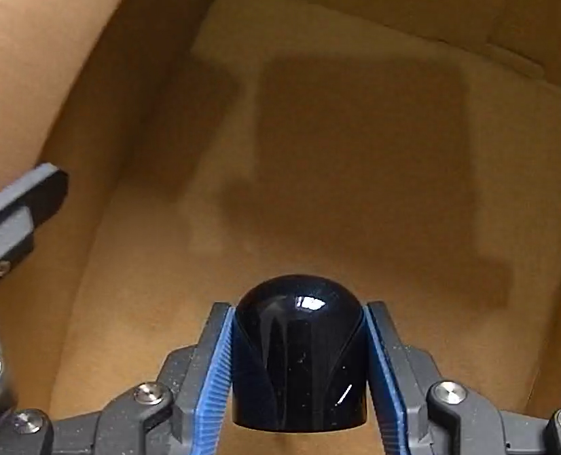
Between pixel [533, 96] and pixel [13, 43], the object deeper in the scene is pixel [533, 96].
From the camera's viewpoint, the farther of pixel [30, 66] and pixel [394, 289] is pixel [394, 289].
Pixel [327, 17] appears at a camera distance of 18.3 centimeters.
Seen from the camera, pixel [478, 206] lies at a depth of 16.8 centimeters.
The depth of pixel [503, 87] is 17.2 centimeters.
